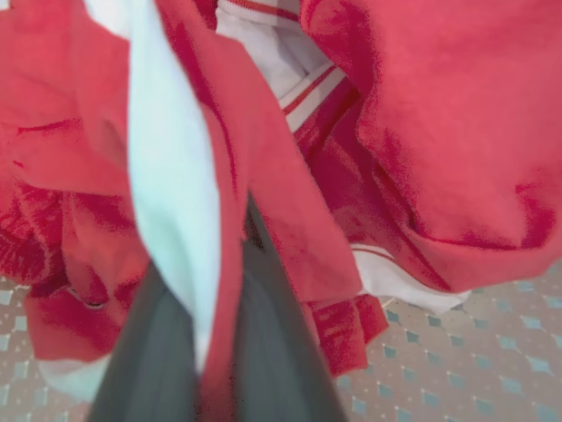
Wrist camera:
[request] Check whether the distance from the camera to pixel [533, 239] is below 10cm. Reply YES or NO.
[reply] NO
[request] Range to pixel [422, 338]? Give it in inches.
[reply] 7.9in, roughly.
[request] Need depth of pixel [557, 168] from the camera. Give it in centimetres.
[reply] Depth: 13.3cm.
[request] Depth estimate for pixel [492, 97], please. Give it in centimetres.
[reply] It's about 11.6cm away.
